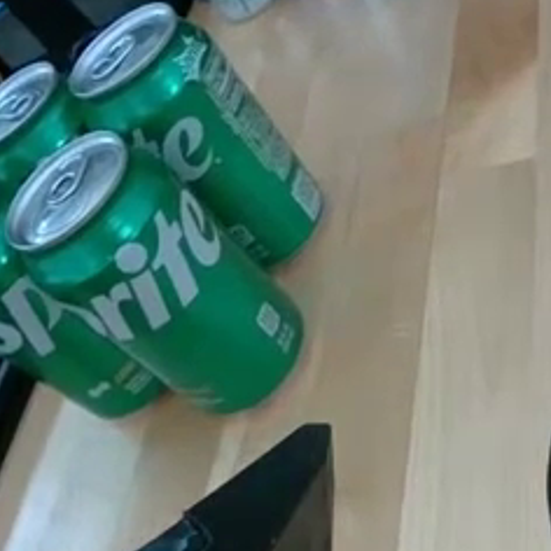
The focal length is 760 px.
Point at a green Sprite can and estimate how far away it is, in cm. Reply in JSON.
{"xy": [162, 92], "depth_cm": 30.3}
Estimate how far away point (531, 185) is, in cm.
32.9
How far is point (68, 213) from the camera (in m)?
0.26
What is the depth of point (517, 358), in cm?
28.5
